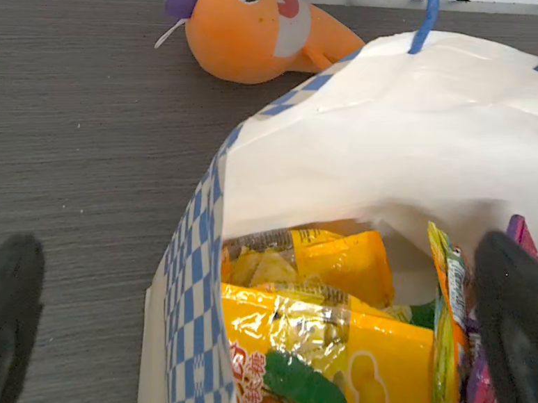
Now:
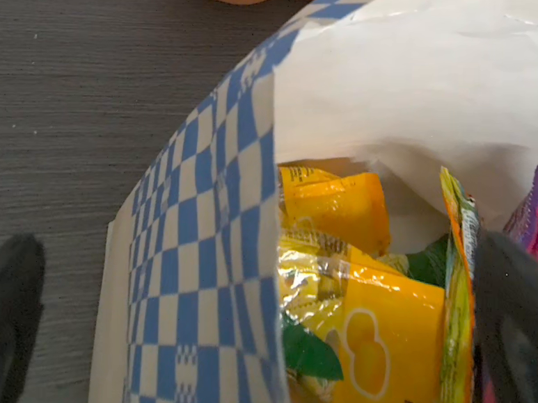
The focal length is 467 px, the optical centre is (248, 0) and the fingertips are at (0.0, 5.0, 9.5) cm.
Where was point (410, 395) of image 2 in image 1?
out of view
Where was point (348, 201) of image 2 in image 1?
[352, 258]
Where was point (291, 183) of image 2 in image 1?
[301, 244]
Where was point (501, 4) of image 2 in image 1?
[445, 89]
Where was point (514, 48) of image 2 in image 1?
[469, 120]
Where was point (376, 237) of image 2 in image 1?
[382, 291]
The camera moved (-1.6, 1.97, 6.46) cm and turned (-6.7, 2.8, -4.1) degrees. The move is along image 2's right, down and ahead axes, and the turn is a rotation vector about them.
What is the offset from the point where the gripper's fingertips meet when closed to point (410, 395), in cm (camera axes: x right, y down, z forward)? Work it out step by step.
In image 1: out of view, so can't triangulate
Depth by eye: about 21.4 cm
Right of the camera: about 7.4 cm
Down from the camera: about 17.0 cm
Offset = (right, down, depth) - fingertips = (7.4, 17.0, 21.4) - (0.0, 5.0, 9.5) = (7.4, 12.0, 11.9) cm
Would the fingertips close on that exact spot? no
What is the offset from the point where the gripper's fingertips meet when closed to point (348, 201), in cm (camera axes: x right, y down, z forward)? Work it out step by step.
In image 1: (352, 258)
Lens distortion: small
With the camera's turn undone = (352, 258) rotated by (6.7, -2.8, 4.1) degrees = (308, 194)
Disparity in x = 308 - 348 = -40 px
Pixels from centre = 308 - 248 = 60 px
Depth = (focal length * move right - pixels from centre * move ahead) / disparity = (467 * (-1.6) - 60 * 6.46) / (-40) = (-747.2 - 387.6) / (-40) = -1134.8 / (-40) = 28.4 cm
Right of the camera: about 6.1 cm
Down from the camera: about 11.5 cm
Offset = (right, down, depth) - fingertips = (6.1, 11.5, 28.4) - (0.0, 5.0, 9.5) = (6.1, 6.5, 18.9) cm
Would the fingertips close on that exact spot? no
